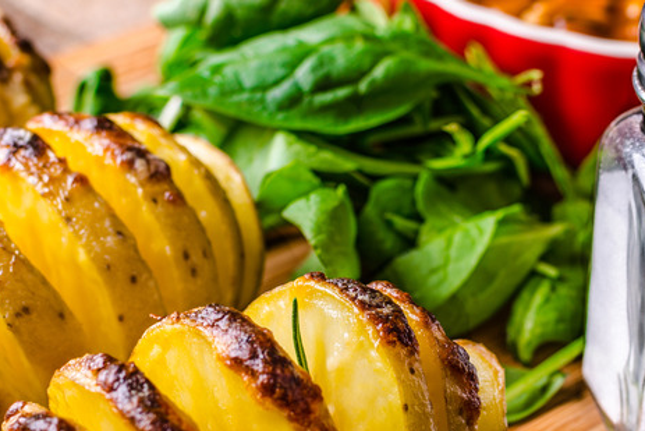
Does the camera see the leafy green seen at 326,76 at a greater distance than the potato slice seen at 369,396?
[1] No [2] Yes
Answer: 2
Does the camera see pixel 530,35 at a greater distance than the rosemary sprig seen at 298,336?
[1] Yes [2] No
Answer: 1
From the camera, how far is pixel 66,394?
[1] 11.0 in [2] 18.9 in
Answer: 1
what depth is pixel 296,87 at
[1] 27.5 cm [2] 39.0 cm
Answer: 2
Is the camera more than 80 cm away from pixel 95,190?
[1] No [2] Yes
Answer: 1
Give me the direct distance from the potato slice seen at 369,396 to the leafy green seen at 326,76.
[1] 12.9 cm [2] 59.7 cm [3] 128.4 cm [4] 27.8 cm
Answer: 1
